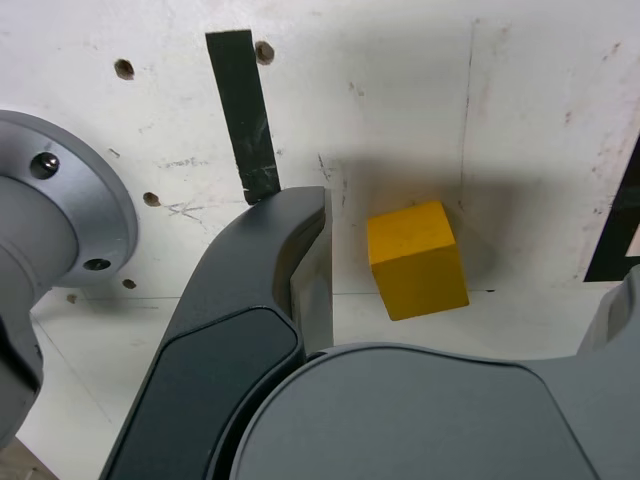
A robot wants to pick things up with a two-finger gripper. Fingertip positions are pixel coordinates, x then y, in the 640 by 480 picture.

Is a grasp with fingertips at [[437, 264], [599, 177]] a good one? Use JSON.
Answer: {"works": false, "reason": "finger_hits_object"}

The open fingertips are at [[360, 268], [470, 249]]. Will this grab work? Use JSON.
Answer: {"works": true}

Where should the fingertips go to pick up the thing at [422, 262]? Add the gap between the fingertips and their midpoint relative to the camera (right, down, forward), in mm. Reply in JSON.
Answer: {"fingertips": [[355, 261], [470, 231]], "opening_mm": 61, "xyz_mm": [49, 3, 203]}

